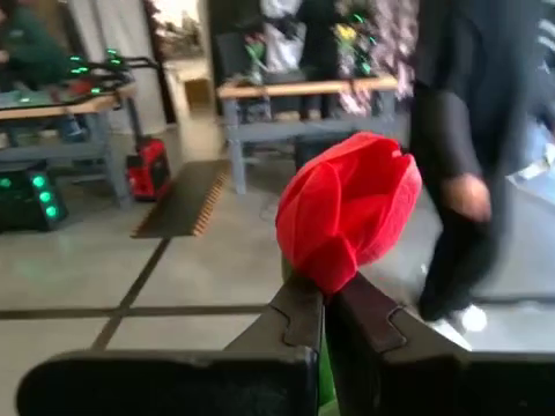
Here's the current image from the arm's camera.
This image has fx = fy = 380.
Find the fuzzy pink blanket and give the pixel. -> I don't see any fuzzy pink blanket in this image.
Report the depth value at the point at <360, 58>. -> It's roughly 9.3ft from the lens.
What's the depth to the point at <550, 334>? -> 4.8ft or so.
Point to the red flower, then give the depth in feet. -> <347, 210>, 0.3ft
